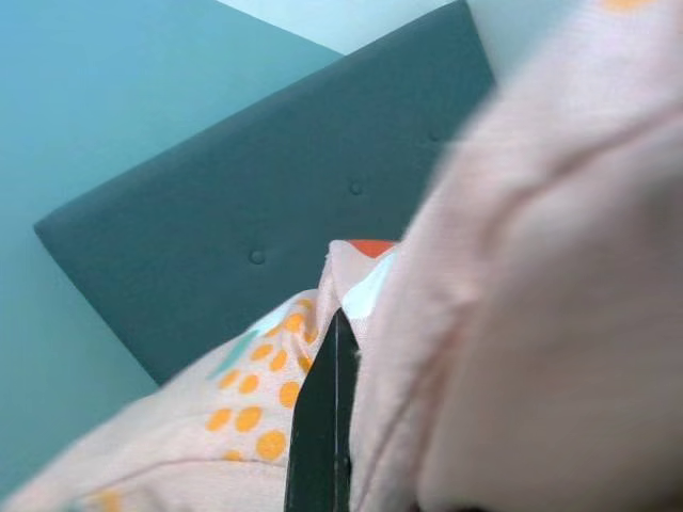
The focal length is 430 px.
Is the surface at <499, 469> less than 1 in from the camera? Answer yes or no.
no
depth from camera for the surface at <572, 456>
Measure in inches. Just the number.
2.5
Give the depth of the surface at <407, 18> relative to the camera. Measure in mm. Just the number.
897
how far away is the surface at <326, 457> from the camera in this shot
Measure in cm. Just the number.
6.3
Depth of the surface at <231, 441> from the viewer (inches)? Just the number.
4.2
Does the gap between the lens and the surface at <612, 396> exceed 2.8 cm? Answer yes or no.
yes
